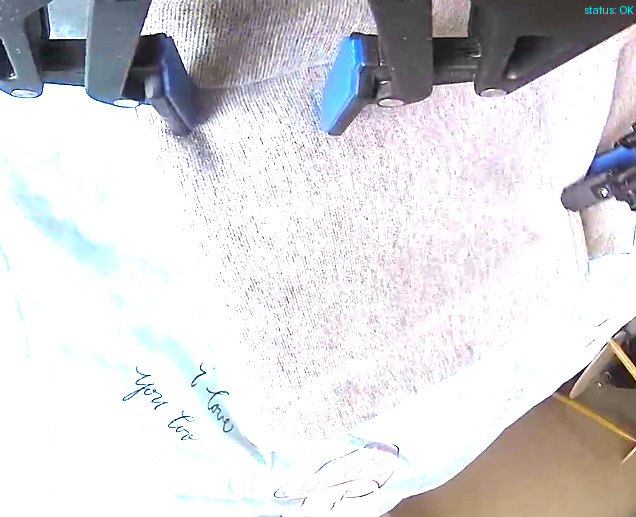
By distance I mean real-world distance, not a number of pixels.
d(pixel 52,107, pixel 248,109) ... 0.069 metres
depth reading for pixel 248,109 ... 0.154 metres
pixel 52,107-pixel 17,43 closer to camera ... pixel 17,43
